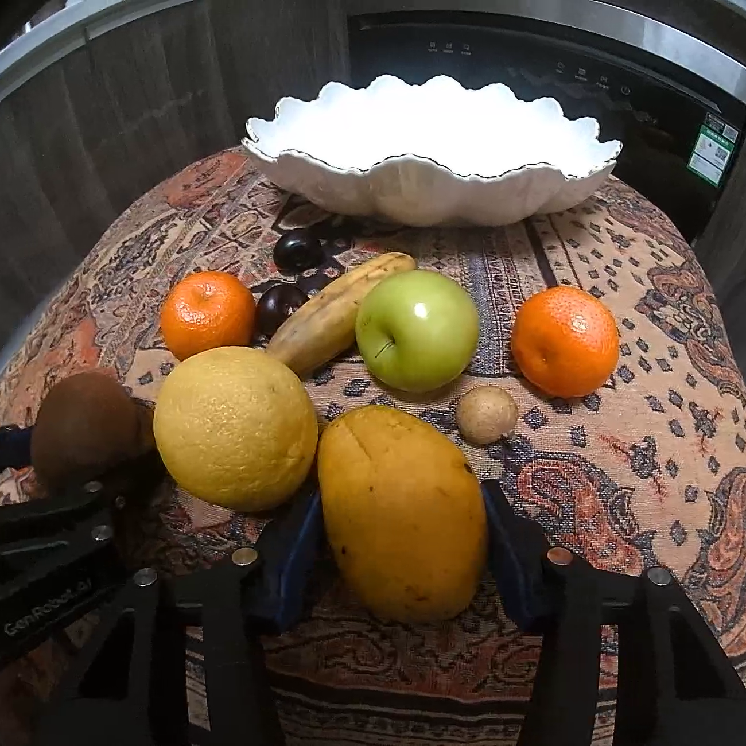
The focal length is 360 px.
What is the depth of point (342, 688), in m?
0.087
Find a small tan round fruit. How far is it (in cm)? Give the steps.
Location: (486, 412)
Edge pixels: (457, 424), (516, 403)
Size in the image = sqrt((516 - 457)^2 + (424 - 403)^2) = 63 px
True size ≈ 2.3 cm
Depth = focal length * true size / size in the image = 360 * 2.3 / 63 = 13.1 cm
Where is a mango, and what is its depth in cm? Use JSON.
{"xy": [403, 506], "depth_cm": 9.0}
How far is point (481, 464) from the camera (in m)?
0.133
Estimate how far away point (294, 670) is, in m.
0.090
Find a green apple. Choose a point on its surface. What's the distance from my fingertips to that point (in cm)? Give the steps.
Where the fingertips would meet: pixel (403, 493), depth ≈ 12.9 cm
Green apple: pixel (416, 330), depth ≈ 12.2 cm
Forward = object depth - fingertip depth = 12.2 - 12.9 = -0.7 cm
Right of the fingertips ≈ 0.4 cm
Down from the fingertips ≈ -5.9 cm
Total distance = sqrt(forward^2 + right^2 + down^2) = sqrt((-0.7)^2 + 0.4^2 + (-5.9)^2) = 6.0 cm
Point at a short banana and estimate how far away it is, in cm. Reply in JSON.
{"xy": [317, 333], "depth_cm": 13.9}
